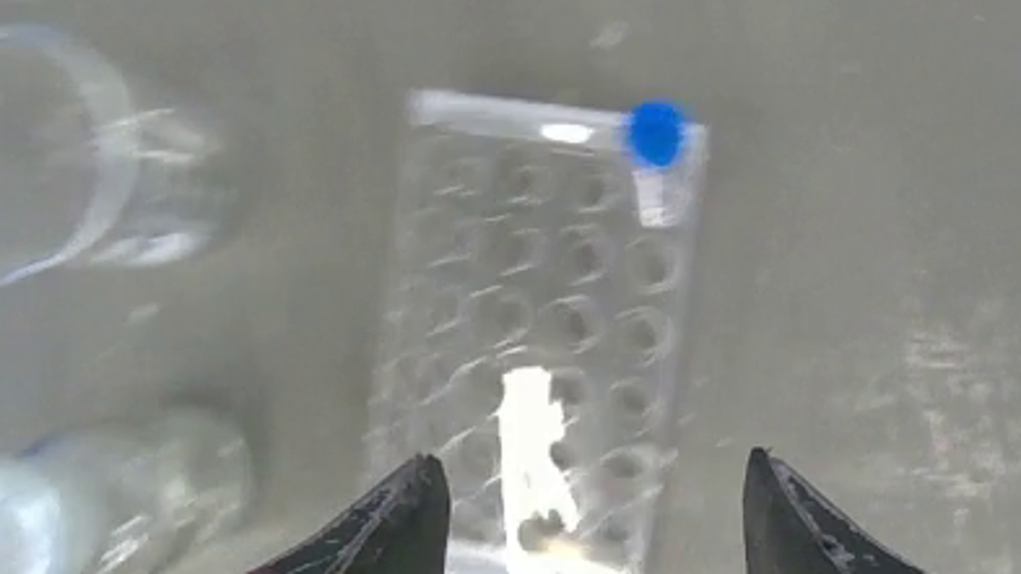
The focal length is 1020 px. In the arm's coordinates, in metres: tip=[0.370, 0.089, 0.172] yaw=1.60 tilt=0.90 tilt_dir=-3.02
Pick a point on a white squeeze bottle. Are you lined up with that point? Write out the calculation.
White squeeze bottle: at (105, 502)
Where the gripper would land if lowered straight down: (652, 426)
Offset right in the picture ≈ -0.129 m
Offset up in the picture ≈ -0.017 m
Picture right, in the arm's axes = (cos(yaw), sin(yaw)) = (cos(1.60), sin(1.60)) = (-0.029, 1.000)
Picture up, in the arm's axes = (-sin(yaw), cos(yaw)) = (-1.000, -0.029)
Move = offset right × picture right + offset up × picture up = -0.129 × (-0.029, 1.000) + (-0.017) × (-1.000, -0.029) = (0.021, -0.129) m
Target = tip + move = (0.370, 0.089) + (0.021, -0.129) = (0.391, -0.040) m
Length of the move = √(0.021² + (-0.129)²) = 0.131 m
Lined up (within 0.02 m)? 0.131 ≥ 0.02, so no
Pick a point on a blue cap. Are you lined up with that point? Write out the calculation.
Blue cap: at (658, 131)
Where the gripper would land if lowered straight down: (652, 426)
Offset right in the picture ≈ 0.006 m
Offset up in the picture ≈ 0.064 m
Picture right, in the arm's axes = (cos(yaw), sin(yaw)) = (cos(1.60), sin(1.60)) = (-0.029, 1.000)
Picture up, in the arm's axes = (-sin(yaw), cos(yaw)) = (-1.000, -0.029)
Move = offset right × picture right + offset up × picture up = 0.006 × (-0.029, 1.000) + 0.064 × (-1.000, -0.029) = (-0.064, 0.004) m
Target = tip + move = (0.370, 0.089) + (-0.064, 0.004) = (0.306, 0.093) m
Length of the move = √((-0.064)² + 0.004²) = 0.064 m
Lined up (within 0.02 m)? 0.064 ≥ 0.02, so no
